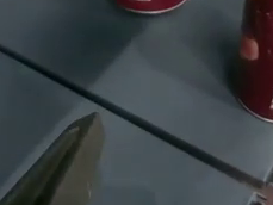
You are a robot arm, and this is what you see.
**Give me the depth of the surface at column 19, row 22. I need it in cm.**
33.8 centimetres.

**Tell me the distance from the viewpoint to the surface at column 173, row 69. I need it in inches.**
11.5 inches.

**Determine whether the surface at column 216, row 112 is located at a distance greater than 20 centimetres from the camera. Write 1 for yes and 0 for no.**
1

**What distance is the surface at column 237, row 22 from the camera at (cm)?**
30.8 centimetres.

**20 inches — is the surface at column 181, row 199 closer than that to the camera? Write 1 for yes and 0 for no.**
1

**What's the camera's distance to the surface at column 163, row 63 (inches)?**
11.6 inches.

